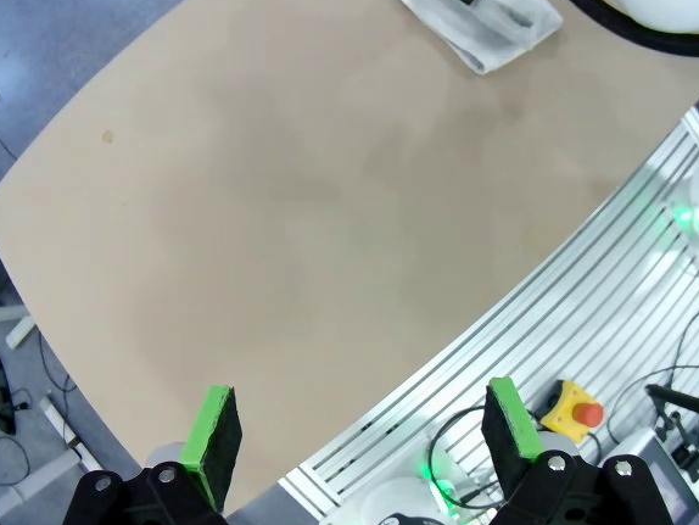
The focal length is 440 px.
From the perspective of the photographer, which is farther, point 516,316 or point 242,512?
point 242,512

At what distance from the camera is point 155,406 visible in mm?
520

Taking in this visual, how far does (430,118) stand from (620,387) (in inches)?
22.30

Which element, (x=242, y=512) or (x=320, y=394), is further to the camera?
(x=242, y=512)

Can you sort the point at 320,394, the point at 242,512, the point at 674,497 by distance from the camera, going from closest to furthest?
the point at 320,394, the point at 674,497, the point at 242,512

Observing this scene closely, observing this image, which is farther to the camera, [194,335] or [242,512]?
[242,512]

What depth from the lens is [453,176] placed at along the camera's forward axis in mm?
526

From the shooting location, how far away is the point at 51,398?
1.396 meters

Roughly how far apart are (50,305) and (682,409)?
1.107 meters

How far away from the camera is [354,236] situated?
1.720 feet

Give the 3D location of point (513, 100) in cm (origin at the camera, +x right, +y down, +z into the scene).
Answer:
(21.3, -21.3, 52.7)

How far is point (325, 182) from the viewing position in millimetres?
525

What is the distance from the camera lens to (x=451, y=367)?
658 mm

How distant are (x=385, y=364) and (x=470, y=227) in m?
0.196

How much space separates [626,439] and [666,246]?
14.00 inches

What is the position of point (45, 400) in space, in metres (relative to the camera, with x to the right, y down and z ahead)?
(-1.180, 0.522, 1.371)

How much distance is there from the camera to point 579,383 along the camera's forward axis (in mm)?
660

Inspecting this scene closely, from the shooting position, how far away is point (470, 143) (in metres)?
0.526

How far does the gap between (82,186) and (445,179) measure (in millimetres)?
482

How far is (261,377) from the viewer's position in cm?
52.1

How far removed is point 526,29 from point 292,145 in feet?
1.202

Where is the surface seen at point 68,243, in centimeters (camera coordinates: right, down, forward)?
(-38.5, -2.9, 52.4)

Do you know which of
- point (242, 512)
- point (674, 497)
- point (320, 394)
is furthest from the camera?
point (242, 512)
